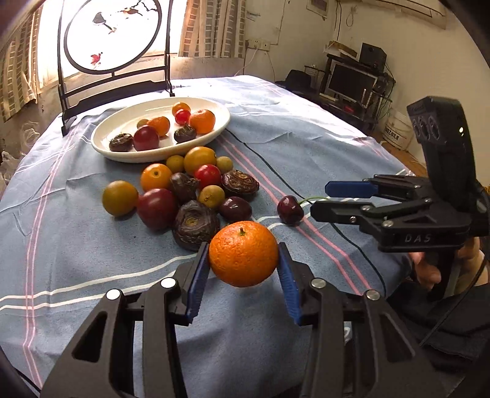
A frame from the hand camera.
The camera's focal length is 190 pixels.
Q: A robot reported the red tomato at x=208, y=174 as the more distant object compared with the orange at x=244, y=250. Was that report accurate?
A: yes
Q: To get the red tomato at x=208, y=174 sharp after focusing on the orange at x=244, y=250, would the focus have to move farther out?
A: yes
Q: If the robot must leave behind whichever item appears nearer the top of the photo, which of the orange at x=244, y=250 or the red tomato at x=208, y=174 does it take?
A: the orange
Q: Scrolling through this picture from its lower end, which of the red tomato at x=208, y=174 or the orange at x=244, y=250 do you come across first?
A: the orange
